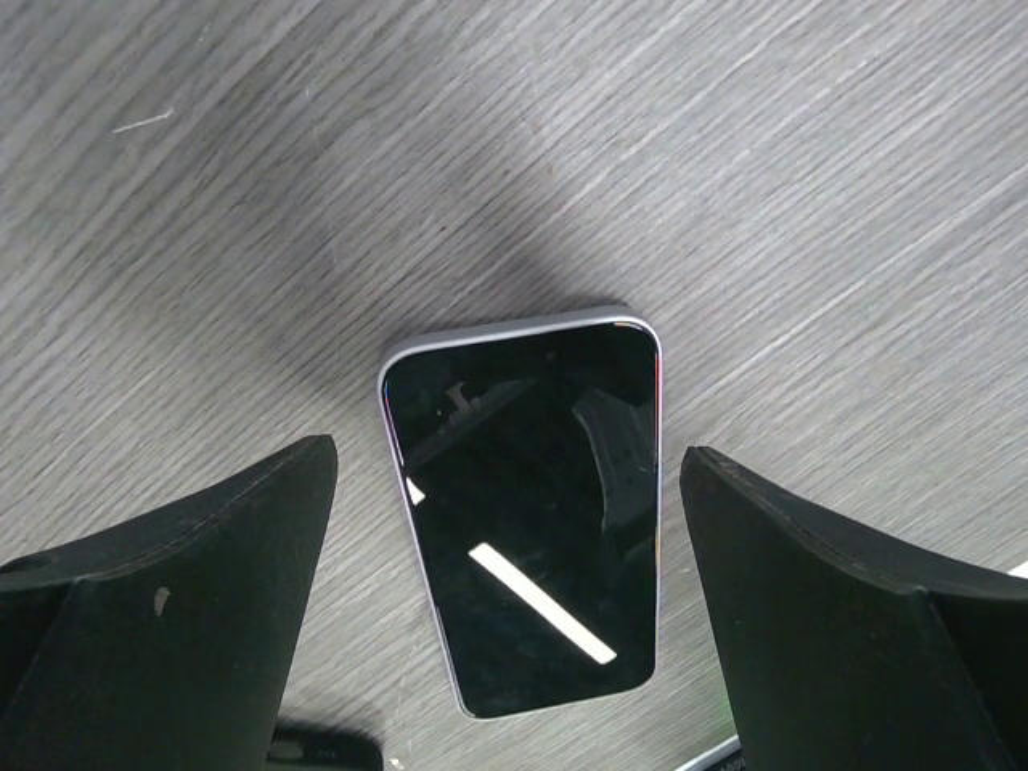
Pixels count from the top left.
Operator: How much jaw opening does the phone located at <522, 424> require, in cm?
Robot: About 7.2cm
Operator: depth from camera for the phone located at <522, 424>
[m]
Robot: About 0.165m
